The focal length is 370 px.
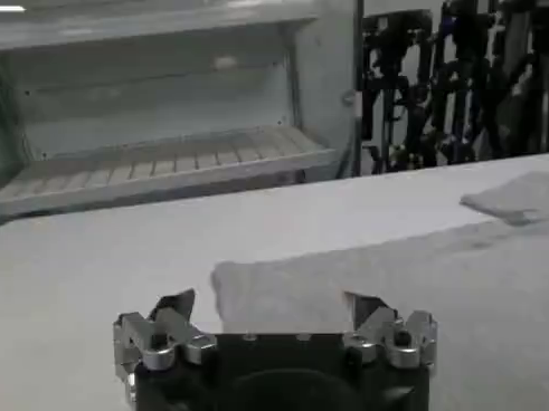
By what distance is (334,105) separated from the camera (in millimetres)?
957

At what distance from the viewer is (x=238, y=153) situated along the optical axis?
3.501 ft

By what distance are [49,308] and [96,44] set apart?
0.99 metres

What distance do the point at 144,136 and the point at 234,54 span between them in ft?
1.32

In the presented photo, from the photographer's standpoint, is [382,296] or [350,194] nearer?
[382,296]

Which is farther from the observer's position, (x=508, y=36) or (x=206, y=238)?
(x=508, y=36)

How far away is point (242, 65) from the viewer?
1.21m

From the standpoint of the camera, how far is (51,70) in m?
1.08

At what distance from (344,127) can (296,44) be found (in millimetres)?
372

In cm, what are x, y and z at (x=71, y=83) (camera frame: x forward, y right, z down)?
(110.1, -63.3, -38.1)

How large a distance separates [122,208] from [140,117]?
0.71 m

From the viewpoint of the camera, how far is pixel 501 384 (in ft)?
0.82

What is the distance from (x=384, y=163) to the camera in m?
1.16

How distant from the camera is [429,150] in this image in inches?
45.91

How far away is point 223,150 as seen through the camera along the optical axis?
1096 millimetres

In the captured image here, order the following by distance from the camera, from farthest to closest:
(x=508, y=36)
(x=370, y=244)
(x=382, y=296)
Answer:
(x=508, y=36), (x=370, y=244), (x=382, y=296)

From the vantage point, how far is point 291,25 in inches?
44.95

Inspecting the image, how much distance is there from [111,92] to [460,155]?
114.1 centimetres

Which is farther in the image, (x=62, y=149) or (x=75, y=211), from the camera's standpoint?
(x=62, y=149)

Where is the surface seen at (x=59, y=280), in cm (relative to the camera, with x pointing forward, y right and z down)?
(39.3, -24.0, 8.4)

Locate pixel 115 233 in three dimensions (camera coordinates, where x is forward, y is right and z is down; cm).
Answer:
(49.3, -22.0, 3.9)

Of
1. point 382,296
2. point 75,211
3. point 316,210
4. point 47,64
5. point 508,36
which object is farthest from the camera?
point 508,36

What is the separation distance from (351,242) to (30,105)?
3.707ft
